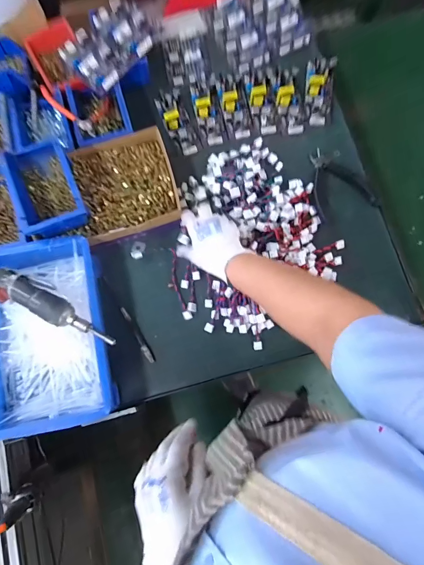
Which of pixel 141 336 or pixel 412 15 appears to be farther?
pixel 412 15

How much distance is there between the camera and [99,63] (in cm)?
63.7

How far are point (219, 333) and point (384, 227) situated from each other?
366mm

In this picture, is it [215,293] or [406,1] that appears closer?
[215,293]

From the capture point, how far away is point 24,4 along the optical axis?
2.368 feet

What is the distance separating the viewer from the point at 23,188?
0.551 metres

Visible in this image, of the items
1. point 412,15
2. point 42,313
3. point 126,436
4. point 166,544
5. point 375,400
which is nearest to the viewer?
point 375,400

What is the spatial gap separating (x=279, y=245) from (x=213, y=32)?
50.7cm

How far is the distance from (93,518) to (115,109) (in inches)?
49.87

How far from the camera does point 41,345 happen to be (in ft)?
1.763

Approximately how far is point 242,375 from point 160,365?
2.515 feet

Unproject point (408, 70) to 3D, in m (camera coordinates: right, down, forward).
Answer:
(0.494, -0.532, 0.904)

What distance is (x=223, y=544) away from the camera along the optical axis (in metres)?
0.238

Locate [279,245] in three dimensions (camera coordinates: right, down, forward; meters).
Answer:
(0.120, -0.064, 0.610)

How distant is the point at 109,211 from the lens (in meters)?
0.588

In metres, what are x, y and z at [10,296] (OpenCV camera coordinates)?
(-0.310, 0.022, 0.492)

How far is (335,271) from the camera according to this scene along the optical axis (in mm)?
621

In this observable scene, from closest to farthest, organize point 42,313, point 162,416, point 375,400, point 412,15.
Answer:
point 375,400, point 42,313, point 412,15, point 162,416

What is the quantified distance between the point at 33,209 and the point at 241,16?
611mm

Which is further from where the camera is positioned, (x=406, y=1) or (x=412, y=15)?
(x=406, y=1)

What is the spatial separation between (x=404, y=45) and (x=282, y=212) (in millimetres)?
627

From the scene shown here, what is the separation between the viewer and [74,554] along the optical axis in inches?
39.42

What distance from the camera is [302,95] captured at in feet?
2.346
